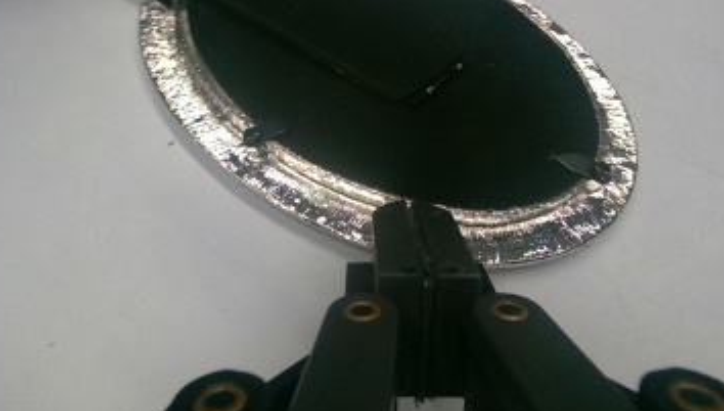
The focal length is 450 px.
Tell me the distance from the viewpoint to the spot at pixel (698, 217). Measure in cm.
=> 12.8 centimeters
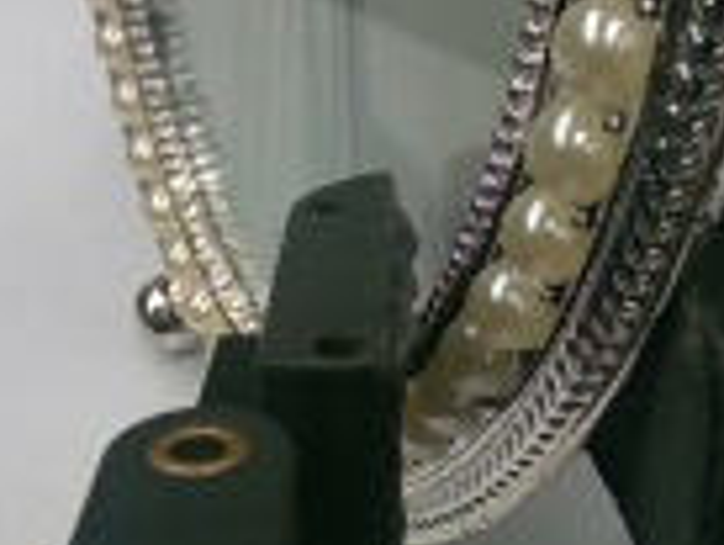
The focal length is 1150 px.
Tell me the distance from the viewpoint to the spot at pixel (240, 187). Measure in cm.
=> 13.8 centimeters
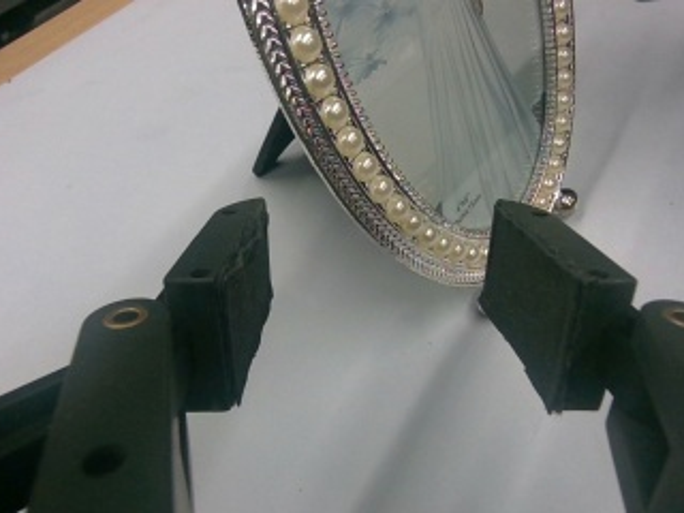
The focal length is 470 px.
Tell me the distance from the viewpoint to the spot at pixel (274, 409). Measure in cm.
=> 16.1 centimeters
